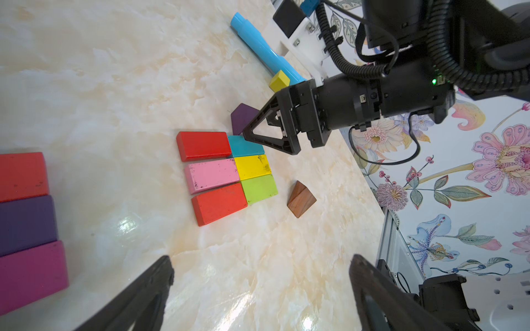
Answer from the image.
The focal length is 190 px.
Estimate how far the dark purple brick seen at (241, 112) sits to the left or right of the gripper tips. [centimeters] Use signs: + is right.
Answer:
-2.8
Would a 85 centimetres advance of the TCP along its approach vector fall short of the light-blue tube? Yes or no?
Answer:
no
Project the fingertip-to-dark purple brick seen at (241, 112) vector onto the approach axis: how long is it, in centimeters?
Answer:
19.7
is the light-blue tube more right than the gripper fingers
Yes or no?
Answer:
no
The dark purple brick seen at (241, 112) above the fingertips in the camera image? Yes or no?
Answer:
yes
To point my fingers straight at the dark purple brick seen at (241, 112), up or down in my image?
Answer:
up
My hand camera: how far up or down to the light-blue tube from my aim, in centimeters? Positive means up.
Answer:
13.2
